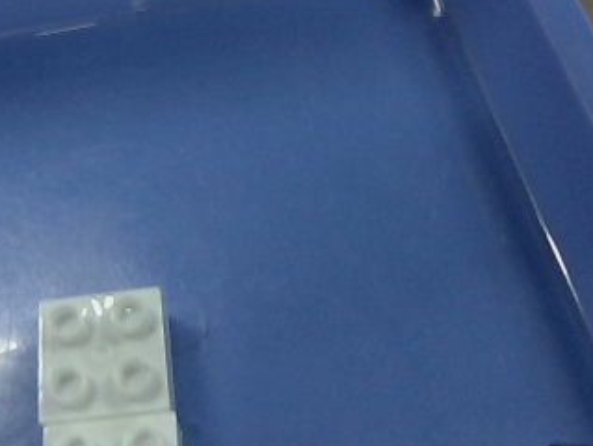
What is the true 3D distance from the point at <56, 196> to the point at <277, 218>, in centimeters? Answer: 6.8cm
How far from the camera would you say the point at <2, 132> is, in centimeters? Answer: 26.8cm
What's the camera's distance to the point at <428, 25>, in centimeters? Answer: 29.2cm
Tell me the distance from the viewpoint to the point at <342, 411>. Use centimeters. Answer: 23.2cm
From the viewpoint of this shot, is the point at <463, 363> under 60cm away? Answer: Yes
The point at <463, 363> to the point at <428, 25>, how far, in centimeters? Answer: 11.6cm
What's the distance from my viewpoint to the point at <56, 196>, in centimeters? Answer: 25.8cm
